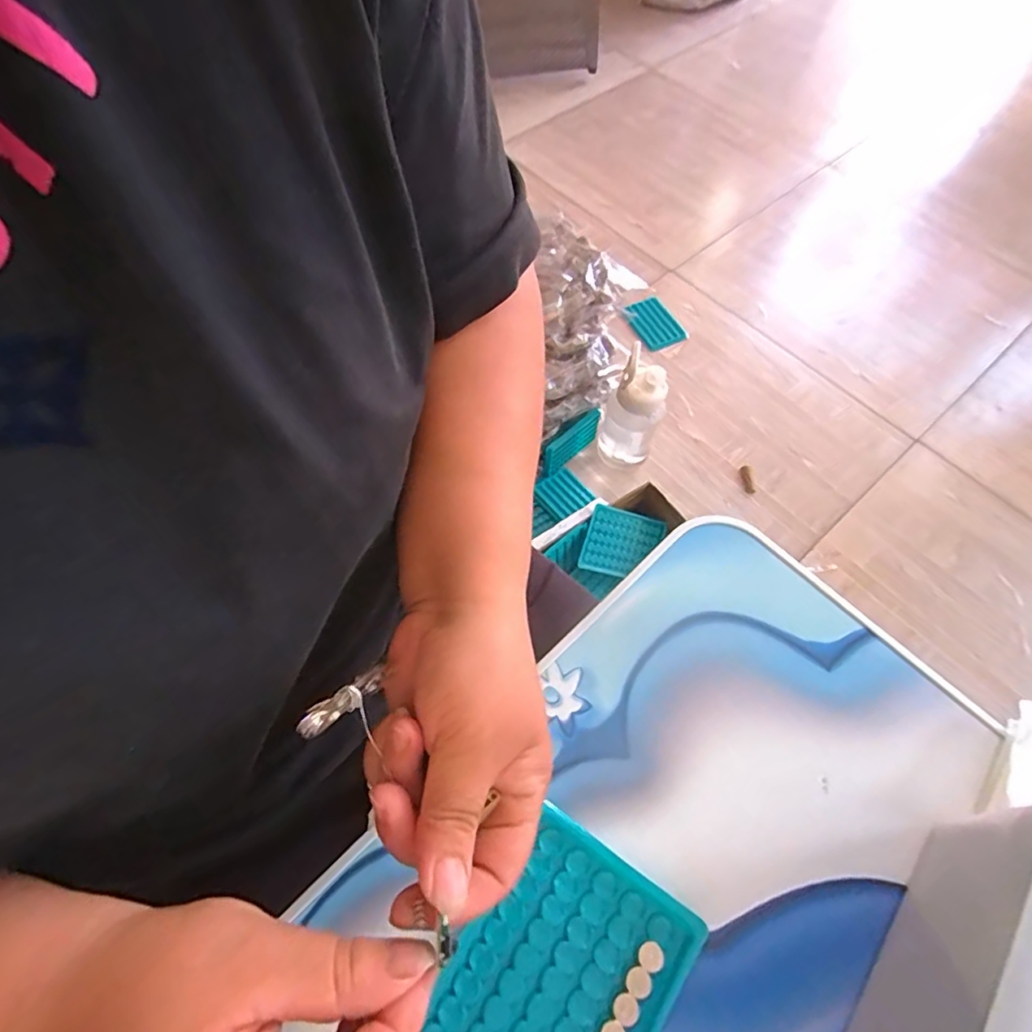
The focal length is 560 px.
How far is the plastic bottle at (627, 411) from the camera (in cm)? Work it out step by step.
Edge pixels: (641, 345), (599, 455)
True span: about 19.0 cm
Apparent span = sqrt((641 - 599)^2 + (455 - 345)^2) = 118 px
Depth = focal length * true span / apparent span = 560 * 19.0 / 118 = 90.2 cm
